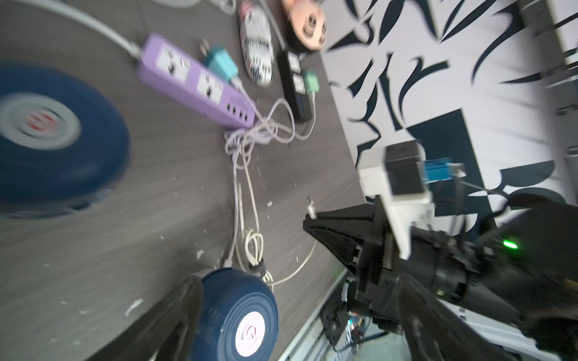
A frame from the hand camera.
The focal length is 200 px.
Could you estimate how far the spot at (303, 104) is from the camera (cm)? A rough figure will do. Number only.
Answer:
46
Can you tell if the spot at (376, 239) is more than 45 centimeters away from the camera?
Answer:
no
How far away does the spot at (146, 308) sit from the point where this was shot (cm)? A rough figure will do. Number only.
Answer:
21
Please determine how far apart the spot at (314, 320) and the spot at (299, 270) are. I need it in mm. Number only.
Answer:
95
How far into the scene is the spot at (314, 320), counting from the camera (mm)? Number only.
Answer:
384
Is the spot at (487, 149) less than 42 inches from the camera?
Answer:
yes
